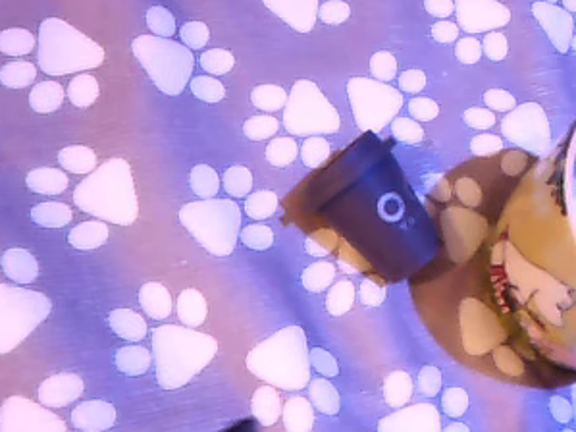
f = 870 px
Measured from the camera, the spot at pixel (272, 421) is 0.263 metres away.
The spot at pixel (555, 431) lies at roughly 0.275 metres from the camera.
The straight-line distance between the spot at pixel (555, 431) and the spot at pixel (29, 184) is 0.183 metres.
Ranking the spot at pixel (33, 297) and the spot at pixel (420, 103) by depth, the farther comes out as the spot at pixel (420, 103).
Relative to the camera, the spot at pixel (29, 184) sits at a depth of 0.278 metres.
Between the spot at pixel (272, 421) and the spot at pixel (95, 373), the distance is 0.053 metres.
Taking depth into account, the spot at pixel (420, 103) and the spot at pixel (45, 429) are 0.161 metres apart.
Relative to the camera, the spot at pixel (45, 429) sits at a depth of 0.255 metres.
